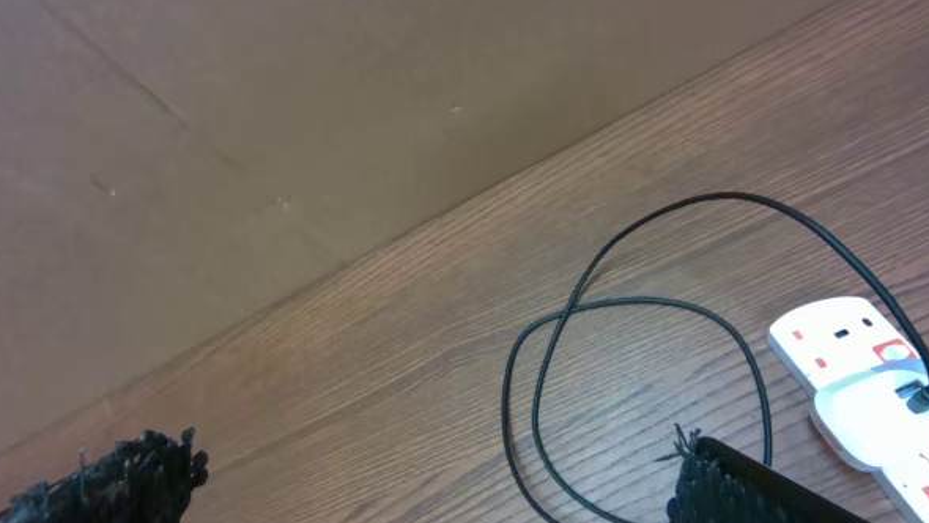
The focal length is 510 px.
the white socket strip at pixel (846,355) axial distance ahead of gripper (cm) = 21
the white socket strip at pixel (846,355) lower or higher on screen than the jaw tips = higher
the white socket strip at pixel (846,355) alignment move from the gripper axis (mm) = 266 to the right, 114 down
